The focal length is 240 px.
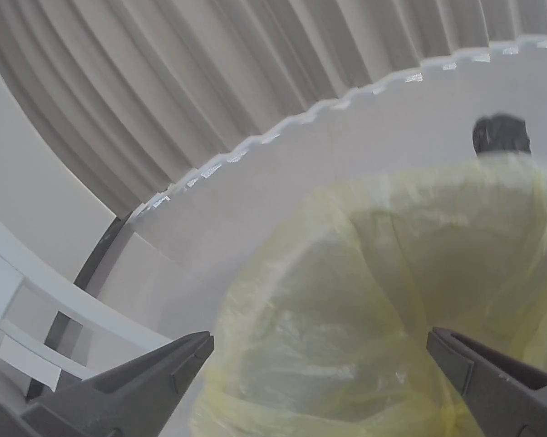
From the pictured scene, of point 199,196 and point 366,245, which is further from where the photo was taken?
point 199,196

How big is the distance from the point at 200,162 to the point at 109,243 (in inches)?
41.27

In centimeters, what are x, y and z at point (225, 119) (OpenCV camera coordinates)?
(-26.5, -52.4, 120.1)

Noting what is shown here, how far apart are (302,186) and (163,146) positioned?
1.068 m

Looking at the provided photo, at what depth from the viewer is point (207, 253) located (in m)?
0.735

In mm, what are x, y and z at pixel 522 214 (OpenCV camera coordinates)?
(147, -2, 93)

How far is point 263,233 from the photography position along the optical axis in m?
0.658

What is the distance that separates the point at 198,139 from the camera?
4.309ft

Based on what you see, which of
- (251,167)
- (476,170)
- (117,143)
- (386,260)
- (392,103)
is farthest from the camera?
(117,143)

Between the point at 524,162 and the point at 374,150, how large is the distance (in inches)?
21.96

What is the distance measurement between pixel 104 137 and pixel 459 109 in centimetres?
185.0

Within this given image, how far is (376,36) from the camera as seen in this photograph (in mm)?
811

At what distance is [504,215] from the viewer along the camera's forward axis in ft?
0.337

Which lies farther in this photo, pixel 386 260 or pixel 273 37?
pixel 273 37

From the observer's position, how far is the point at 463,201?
12.0 centimetres

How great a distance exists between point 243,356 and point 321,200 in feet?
0.371

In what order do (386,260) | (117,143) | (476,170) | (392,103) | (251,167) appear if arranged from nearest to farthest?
(476,170) < (386,260) < (392,103) < (251,167) < (117,143)

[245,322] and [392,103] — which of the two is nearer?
[245,322]

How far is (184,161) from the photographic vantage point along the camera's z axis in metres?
1.440

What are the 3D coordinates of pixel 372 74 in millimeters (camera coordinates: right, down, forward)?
(430, -665, 902)

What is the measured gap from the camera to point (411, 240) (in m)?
0.146

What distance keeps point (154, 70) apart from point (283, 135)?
790 millimetres

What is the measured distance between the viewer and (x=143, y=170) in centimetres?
145.1
